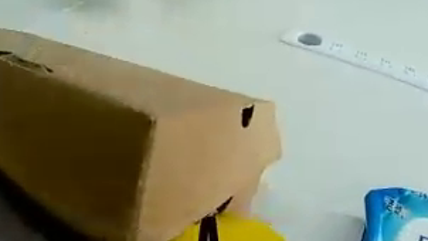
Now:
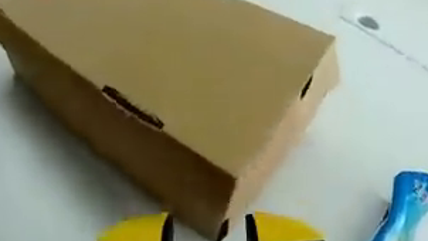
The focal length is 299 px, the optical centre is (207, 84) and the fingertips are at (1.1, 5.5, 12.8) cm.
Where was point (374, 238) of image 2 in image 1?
out of view
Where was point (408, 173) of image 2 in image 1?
[378, 191]
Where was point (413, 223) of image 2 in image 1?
[391, 238]
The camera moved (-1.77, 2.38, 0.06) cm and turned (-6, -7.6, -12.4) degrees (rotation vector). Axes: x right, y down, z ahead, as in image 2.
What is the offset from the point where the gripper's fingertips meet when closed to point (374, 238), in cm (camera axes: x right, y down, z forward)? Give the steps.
Match in image 1: out of view, so can't triangulate
Depth by eye ≈ 15.6 cm
Right of the camera ≈ 11.1 cm
Down from the camera ≈ 10.3 cm
From the fingertips = (right, down, depth) - fingertips = (11.1, 10.3, 15.6) - (1.1, 5.5, 12.8) = (10.0, 4.8, 2.8) cm
If I closed now, would that point be between the fingertips? no
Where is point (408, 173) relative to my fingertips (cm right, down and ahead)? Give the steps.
Match in image 1: (378, 191)
Lens distortion: too large to triangulate
Depth by eye ≈ 18.7 cm
Right of the camera ≈ 15.7 cm
Down from the camera ≈ 7.0 cm
From the fingertips = (right, down, depth) - fingertips = (15.7, 7.0, 18.7) - (1.1, 5.5, 12.8) = (14.6, 1.5, 5.9) cm
If I closed now, would that point be between the fingertips? no
